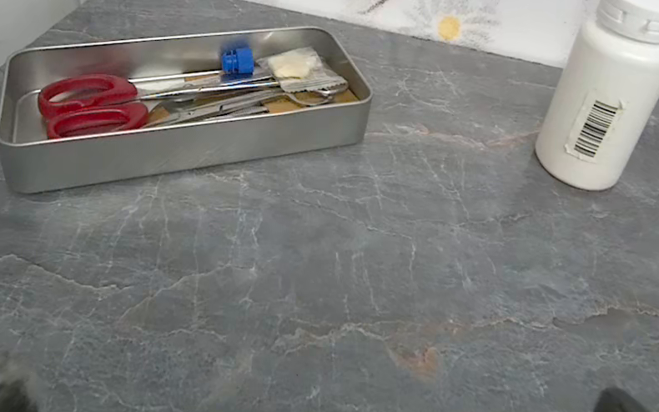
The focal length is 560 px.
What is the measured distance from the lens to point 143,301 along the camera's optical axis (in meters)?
0.25

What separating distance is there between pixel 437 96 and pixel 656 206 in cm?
14.2

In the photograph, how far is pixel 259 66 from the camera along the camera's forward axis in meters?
0.38

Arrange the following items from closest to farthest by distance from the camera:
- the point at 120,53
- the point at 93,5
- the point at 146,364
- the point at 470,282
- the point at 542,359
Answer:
the point at 146,364, the point at 542,359, the point at 470,282, the point at 120,53, the point at 93,5

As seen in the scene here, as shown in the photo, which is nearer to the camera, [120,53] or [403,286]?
[403,286]

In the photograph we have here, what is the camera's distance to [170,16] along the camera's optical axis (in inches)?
17.31

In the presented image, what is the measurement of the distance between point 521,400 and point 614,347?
0.06 metres

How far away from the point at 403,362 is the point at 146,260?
0.399ft

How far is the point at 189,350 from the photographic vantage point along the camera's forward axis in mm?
239

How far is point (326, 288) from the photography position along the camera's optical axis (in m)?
0.27

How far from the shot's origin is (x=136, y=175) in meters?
0.29

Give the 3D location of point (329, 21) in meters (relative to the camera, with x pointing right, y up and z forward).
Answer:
(0.000, 0.146, 0.451)

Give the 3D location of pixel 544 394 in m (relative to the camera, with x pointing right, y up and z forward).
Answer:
(0.085, -0.067, 0.247)

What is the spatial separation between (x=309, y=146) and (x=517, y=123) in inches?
5.94

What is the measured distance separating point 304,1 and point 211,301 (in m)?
0.31

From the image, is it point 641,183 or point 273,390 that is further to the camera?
point 641,183

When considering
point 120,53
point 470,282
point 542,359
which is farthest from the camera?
point 120,53

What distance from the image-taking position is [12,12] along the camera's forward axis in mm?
386

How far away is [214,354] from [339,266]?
0.230 feet

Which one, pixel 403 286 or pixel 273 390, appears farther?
pixel 403 286

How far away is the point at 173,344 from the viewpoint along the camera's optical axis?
0.24m

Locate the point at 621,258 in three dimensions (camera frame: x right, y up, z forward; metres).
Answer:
(0.147, -0.022, 0.302)

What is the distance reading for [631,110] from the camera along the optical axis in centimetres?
29.9
